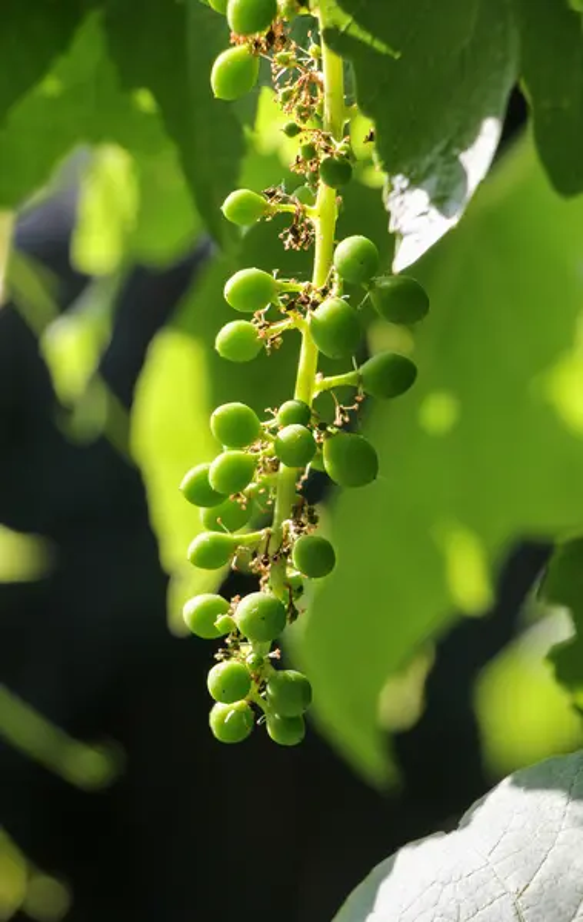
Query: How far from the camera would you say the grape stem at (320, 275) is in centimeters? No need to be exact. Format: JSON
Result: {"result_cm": 28}
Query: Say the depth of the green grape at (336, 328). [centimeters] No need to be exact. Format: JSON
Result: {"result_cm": 26}
